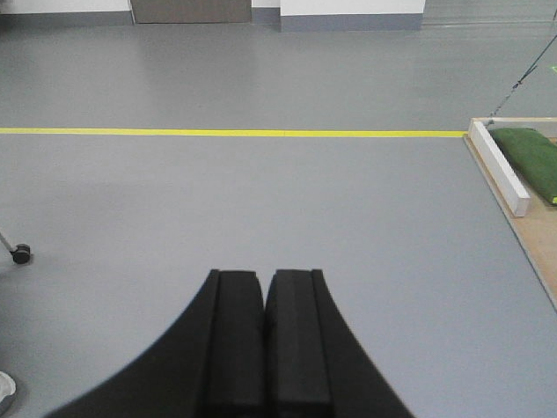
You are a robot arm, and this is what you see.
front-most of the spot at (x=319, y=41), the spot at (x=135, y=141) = the spot at (x=135, y=141)
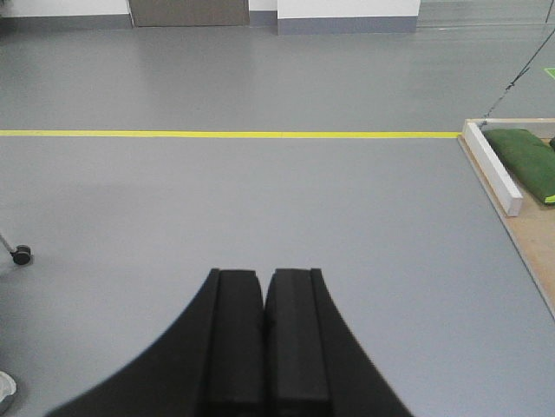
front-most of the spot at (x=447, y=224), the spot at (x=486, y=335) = the spot at (x=486, y=335)
